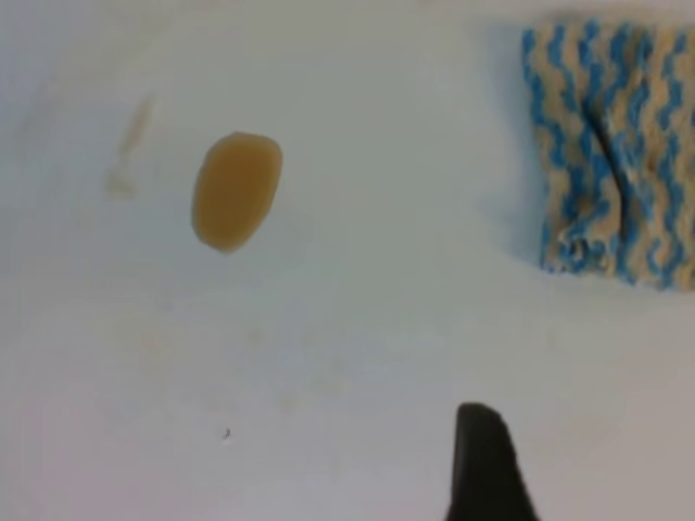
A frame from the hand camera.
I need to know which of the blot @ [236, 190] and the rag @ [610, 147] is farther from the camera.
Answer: the blot
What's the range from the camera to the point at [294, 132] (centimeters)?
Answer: 34.3 cm
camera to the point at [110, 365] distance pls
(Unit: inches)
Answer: 14.5 in
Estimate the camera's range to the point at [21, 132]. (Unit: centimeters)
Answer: 40.4 cm
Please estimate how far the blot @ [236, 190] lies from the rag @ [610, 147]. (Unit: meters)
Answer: 0.184 m
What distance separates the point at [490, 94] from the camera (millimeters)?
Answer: 311 mm
